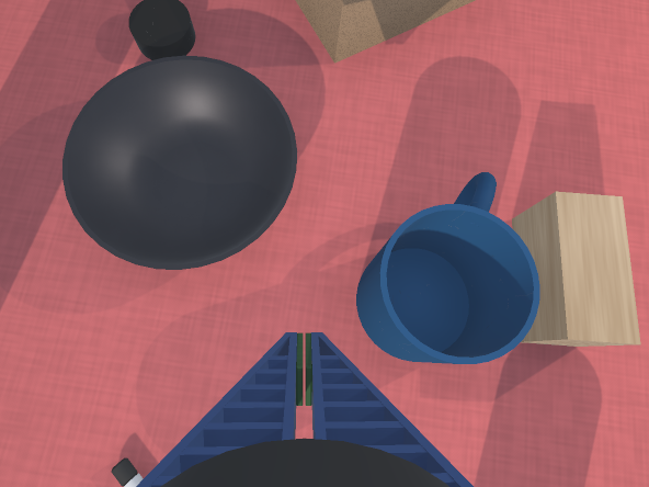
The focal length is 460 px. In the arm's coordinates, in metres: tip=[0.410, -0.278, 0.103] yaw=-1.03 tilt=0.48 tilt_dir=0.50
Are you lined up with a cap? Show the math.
Cap: pixel (162, 27)
Spot straight below the gripper: (300, 352)
Gap right in the image ≈ -0.096 m
Gap up in the image ≈ 0.222 m
Image right, in the arm's axes = (cos(yaw), sin(yaw)) = (cos(-1.03), sin(-1.03)) = (0.515, -0.857)
Image up, in the arm's axes = (-sin(yaw), cos(yaw)) = (0.857, 0.515)
Move = gap right · image right + gap up · image up = -0.096 · (0.515, -0.857) + 0.222 · (0.857, 0.515) = (0.141, 0.197) m
Goal = tip + move = (0.410, -0.278) + (0.141, 0.197) = (0.551, -0.081) m
Distance to move = √(0.141² + 0.197²) = 0.242 m
Lined up (within 0.02 m)? 0.242 ≥ 0.02, so no
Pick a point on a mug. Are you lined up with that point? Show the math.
Mug: pixel (451, 284)
Spot straight below the gripper: (300, 352)
Gap right in the image ≈ 0.097 m
Gap up in the image ≈ 0.042 m
Image right, in the arm's axes = (cos(yaw), sin(yaw)) = (cos(-1.03), sin(-1.03)) = (0.515, -0.857)
Image up, in the arm's axes = (-sin(yaw), cos(yaw)) = (0.857, 0.515)
Move = gap right · image right + gap up · image up = 0.097 · (0.515, -0.857) + 0.042 · (0.857, 0.515) = (0.086, -0.061) m
Goal = tip + move = (0.410, -0.278) + (0.086, -0.061) = (0.496, -0.339) m
Distance to move = √(0.086² + (-0.061)²) = 0.105 m
Lined up (within 0.02 m)? 0.105 ≥ 0.02, so no
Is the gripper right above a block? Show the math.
Block: pixel (580, 271)
Spot straight below the gripper: (300, 352)
Gap right in the image ≈ 0.152 m
Gap up in the image ≈ 0.041 m
Image right, in the arm's axes = (cos(yaw), sin(yaw)) = (cos(-1.03), sin(-1.03)) = (0.515, -0.857)
Image up, in the arm's axes = (-sin(yaw), cos(yaw)) = (0.857, 0.515)
Move = gap right · image right + gap up · image up = 0.152 · (0.515, -0.857) + 0.041 · (0.857, 0.515) = (0.113, -0.109) m
Goal = tip + move = (0.410, -0.278) + (0.113, -0.109) = (0.523, -0.387) m
Distance to move = √(0.113² + (-0.109)²) = 0.157 m
Lined up (within 0.02 m)? 0.157 ≥ 0.02, so no
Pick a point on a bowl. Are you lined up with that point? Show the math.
Bowl: pixel (180, 162)
Spot straight below the gripper: (300, 352)
Gap right in the image ≈ -0.081 m
Gap up in the image ≈ 0.126 m
Image right, in the arm's axes = (cos(yaw), sin(yaw)) = (cos(-1.03), sin(-1.03)) = (0.515, -0.857)
Image up, in the arm's axes = (-sin(yaw), cos(yaw)) = (0.857, 0.515)
Move = gap right · image right + gap up · image up = -0.081 · (0.515, -0.857) + 0.126 · (0.857, 0.515) = (0.066, 0.134) m
Goal = tip + move = (0.410, -0.278) + (0.066, 0.134) = (0.476, -0.144) m
Distance to move = √(0.066² + 0.134²) = 0.149 m
Lined up (within 0.02 m)? 0.149 ≥ 0.02, so no
